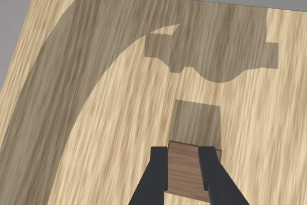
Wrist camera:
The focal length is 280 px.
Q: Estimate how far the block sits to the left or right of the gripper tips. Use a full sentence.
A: The horizontal offset in the image from the tool tip to the block is 5 mm to the right.
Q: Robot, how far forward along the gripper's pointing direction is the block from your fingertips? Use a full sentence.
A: Ignoring sideways offset, the block is ahead of the fingertips along the approach axis by 22 mm.
